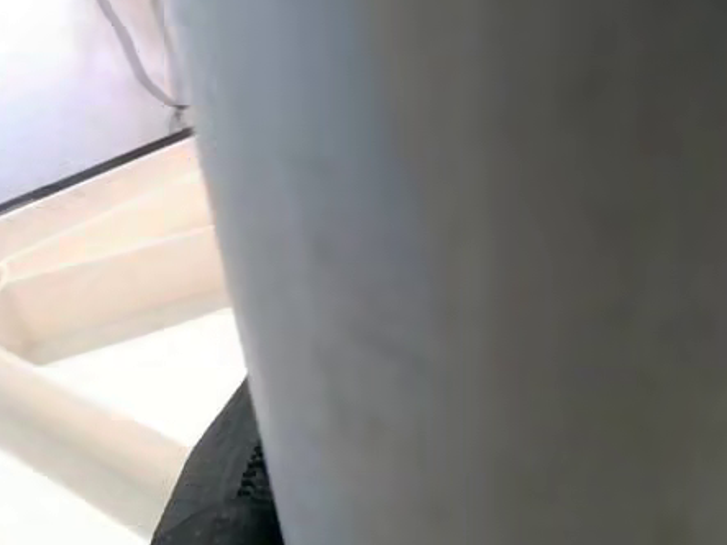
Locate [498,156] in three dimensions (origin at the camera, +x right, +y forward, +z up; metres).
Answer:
(0.009, 0.044, 0.008)

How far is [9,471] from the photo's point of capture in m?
0.189

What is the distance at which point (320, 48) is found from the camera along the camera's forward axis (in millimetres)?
45

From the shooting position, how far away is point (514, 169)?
44mm

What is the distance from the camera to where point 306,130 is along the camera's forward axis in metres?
0.048

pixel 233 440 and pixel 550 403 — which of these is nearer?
pixel 550 403

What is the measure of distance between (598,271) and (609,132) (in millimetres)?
10

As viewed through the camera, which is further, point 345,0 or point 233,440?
point 233,440

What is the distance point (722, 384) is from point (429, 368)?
23mm

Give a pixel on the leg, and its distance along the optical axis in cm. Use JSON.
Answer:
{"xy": [524, 238], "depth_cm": 4.6}

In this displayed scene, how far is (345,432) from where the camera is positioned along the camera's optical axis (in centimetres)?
6.0

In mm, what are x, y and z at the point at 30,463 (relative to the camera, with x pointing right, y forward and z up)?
(-89, 190, -51)

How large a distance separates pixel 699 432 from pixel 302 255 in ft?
0.115

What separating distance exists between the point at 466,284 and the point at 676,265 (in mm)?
15

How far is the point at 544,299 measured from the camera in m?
0.048

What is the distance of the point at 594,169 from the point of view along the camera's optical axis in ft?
0.141

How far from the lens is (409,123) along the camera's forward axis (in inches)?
1.76
